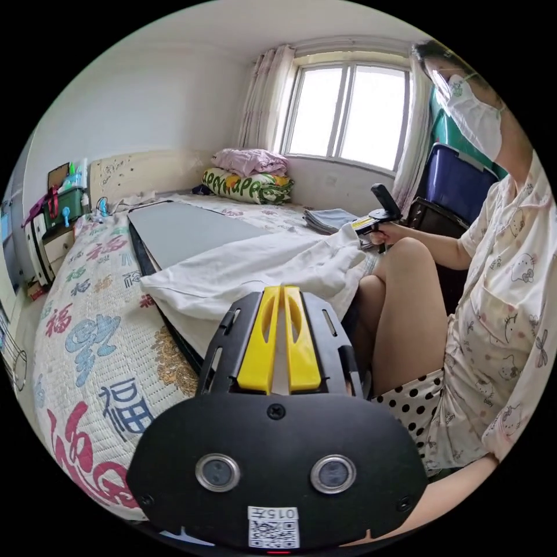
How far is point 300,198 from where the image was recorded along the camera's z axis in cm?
208.6

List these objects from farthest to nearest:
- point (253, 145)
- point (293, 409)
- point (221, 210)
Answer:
point (253, 145)
point (221, 210)
point (293, 409)

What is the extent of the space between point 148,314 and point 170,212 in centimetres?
115.0

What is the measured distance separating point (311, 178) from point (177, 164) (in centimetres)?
208.7

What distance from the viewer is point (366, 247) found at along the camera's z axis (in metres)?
0.923

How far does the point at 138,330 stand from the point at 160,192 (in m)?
2.630

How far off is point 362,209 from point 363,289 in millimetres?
1498

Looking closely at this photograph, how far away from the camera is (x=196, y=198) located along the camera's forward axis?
1.756 meters

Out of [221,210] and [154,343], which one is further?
[221,210]

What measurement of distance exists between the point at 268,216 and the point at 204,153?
7.260 feet

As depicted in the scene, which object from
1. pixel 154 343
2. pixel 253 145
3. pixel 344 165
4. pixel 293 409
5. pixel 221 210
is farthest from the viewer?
pixel 253 145

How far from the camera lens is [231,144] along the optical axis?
2231 millimetres

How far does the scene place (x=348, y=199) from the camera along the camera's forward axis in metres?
1.710

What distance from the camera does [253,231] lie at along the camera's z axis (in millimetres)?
813

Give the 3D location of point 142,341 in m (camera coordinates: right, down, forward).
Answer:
(-0.306, 0.125, 0.266)

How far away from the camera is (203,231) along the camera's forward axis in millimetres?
754

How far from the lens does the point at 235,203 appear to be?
1633 millimetres

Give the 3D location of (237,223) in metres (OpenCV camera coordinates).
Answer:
(-0.268, -0.368, 0.915)

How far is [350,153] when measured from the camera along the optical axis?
1637 millimetres

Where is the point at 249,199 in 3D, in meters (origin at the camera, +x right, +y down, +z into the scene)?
(-0.372, -0.984, 1.727)

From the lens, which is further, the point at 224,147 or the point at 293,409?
the point at 224,147

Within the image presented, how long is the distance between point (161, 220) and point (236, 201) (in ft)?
3.624
